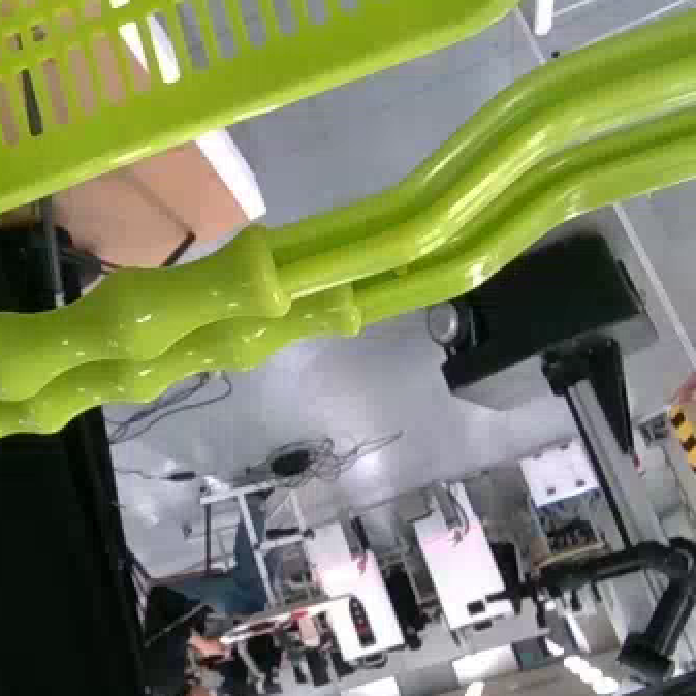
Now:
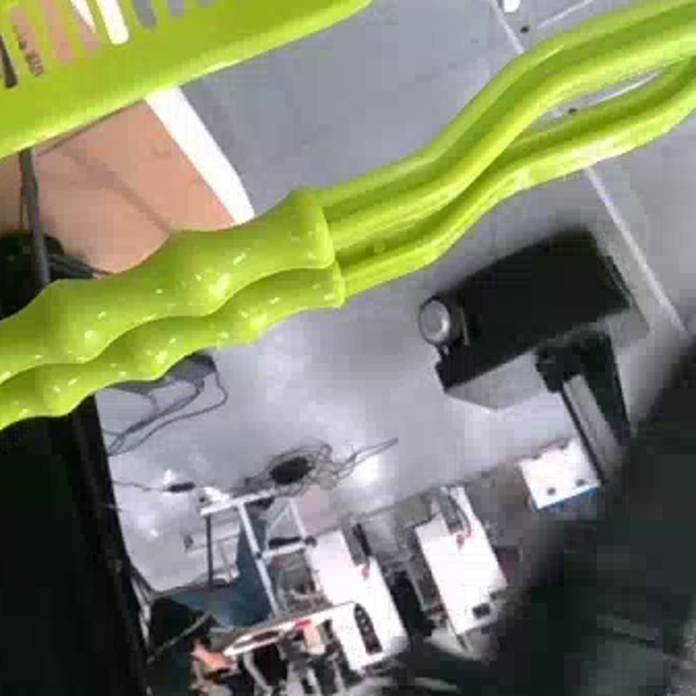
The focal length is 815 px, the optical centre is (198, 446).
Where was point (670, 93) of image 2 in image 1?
moved
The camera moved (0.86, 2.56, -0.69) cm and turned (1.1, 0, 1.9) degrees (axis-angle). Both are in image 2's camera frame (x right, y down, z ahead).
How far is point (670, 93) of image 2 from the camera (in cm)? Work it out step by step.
Match in image 1: it moved, so can't triangulate
Estimated depth ≈ 13.4 cm
